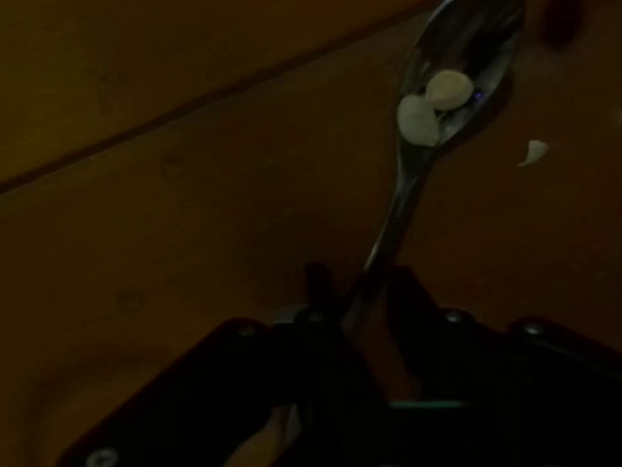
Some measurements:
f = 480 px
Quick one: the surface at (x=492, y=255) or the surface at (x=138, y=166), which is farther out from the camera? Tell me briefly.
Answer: That would be the surface at (x=492, y=255).
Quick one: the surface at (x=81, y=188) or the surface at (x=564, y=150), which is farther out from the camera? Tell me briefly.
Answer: That would be the surface at (x=564, y=150).
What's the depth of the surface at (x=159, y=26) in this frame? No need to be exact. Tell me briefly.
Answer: I'd estimate 139 mm.
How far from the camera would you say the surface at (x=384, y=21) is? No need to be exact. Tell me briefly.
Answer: 156 mm or so.
